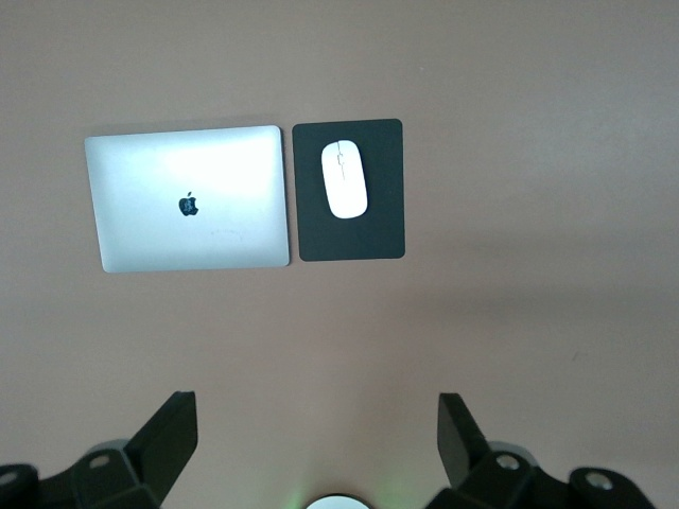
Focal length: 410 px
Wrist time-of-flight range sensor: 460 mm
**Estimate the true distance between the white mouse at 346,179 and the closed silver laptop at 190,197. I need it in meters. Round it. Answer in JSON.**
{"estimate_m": 0.24}

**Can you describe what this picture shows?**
A closed silver laptop lies next to a white mouse on a dark rectangular pad, on a plain greyish-beige surface, with two black gripper fingers at the bottom edge.

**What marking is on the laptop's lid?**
A dark apple logo

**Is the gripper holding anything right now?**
No, nothing

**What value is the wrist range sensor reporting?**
460 mm

